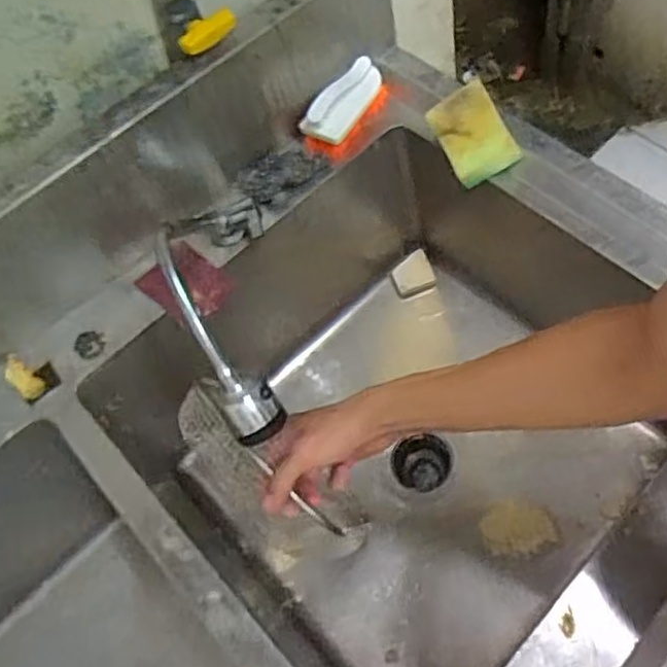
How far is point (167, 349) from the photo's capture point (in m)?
0.89

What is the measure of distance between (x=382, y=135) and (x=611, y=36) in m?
1.19

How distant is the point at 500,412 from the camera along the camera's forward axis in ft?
1.75

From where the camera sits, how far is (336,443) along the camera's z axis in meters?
0.62

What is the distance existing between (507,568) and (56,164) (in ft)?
2.32

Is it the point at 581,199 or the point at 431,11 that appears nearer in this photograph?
the point at 581,199

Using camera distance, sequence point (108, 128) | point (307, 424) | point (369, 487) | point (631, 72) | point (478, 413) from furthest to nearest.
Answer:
1. point (631, 72)
2. point (369, 487)
3. point (108, 128)
4. point (307, 424)
5. point (478, 413)

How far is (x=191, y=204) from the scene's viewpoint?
87.8cm

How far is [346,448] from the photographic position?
62.3cm

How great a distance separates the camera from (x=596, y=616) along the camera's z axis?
104.8 cm

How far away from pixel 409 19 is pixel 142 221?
1.688ft

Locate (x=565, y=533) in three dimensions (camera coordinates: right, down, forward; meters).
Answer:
(0.299, 0.254, 0.905)

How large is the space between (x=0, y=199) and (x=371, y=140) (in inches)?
16.58

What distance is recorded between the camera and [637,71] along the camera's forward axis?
68.35 inches

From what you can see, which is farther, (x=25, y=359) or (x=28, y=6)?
(x=25, y=359)

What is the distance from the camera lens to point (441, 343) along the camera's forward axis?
110.5 centimetres

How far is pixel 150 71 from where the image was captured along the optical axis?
81.3 cm

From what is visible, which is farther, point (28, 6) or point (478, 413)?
point (28, 6)

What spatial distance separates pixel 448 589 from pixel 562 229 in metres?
0.49

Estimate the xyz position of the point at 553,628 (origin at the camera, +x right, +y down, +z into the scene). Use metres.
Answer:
(0.187, 0.245, 0.603)

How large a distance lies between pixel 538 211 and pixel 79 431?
54.7 centimetres

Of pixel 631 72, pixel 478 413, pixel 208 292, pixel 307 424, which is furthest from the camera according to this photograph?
pixel 631 72

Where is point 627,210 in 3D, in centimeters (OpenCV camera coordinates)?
(32.4, -13.5, 73.3)
